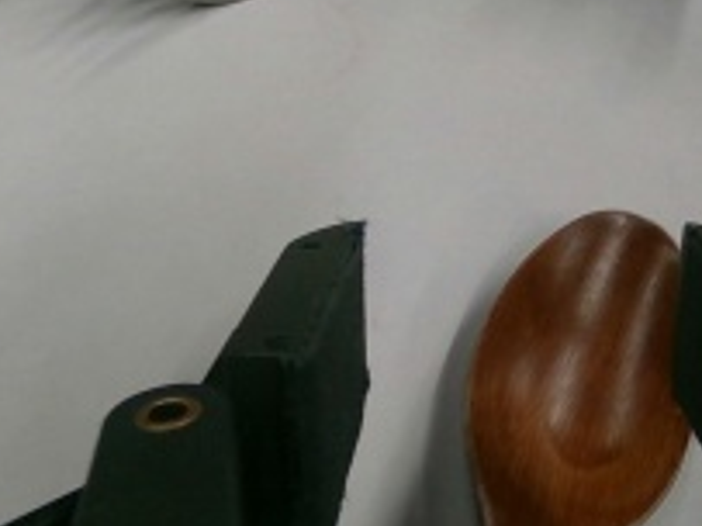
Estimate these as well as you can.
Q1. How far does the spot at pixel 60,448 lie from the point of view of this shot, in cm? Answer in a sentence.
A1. The spot at pixel 60,448 is at a depth of 13.4 centimetres.

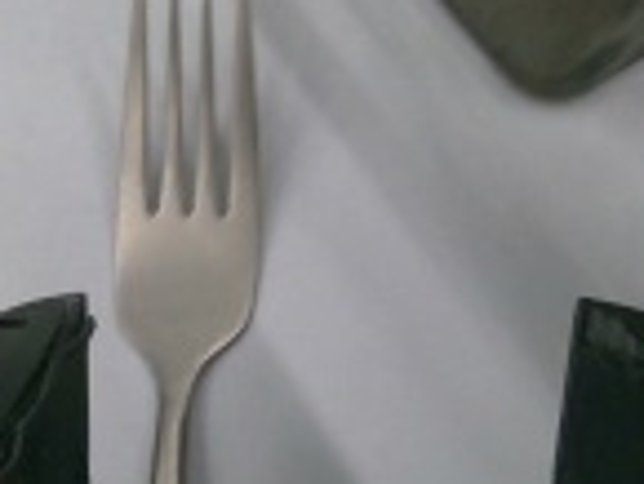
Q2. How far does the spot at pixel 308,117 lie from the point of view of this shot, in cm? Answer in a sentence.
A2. The spot at pixel 308,117 is at a depth of 17.2 centimetres.

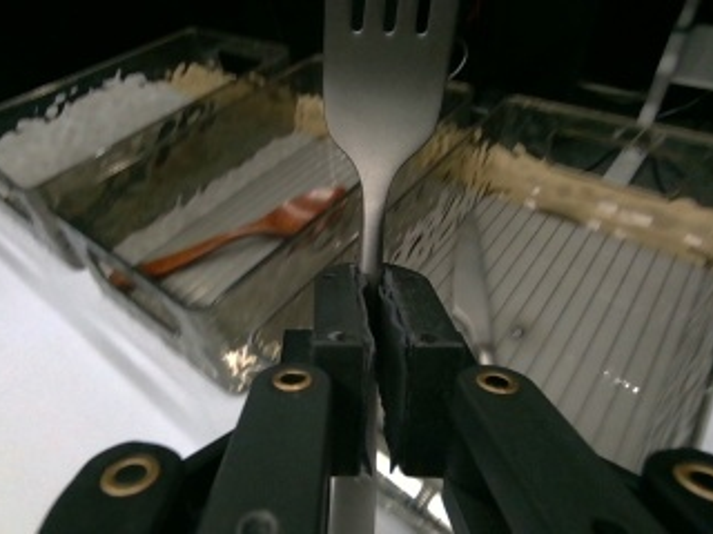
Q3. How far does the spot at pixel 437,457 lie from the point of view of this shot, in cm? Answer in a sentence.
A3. The spot at pixel 437,457 is at a depth of 7.5 centimetres.

